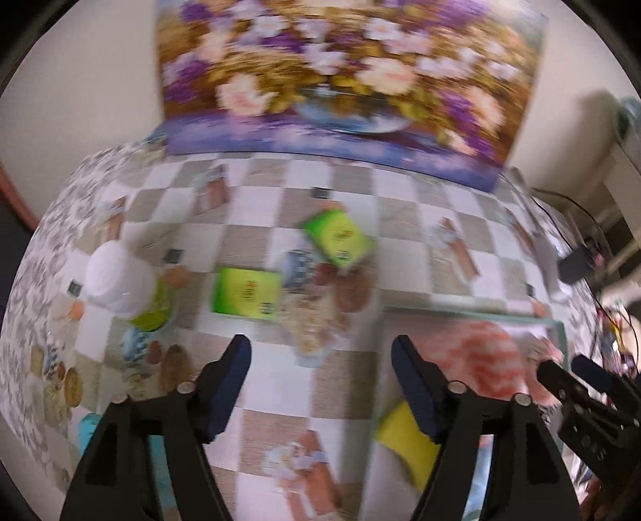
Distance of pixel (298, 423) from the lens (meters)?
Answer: 0.192 meters
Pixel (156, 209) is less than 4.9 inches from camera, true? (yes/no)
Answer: no
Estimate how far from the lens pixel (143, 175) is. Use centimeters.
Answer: 31.7 centimeters
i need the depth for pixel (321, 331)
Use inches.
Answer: 9.1 inches
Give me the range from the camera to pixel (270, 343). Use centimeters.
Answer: 22.4 centimeters
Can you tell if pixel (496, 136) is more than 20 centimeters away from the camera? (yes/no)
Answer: yes
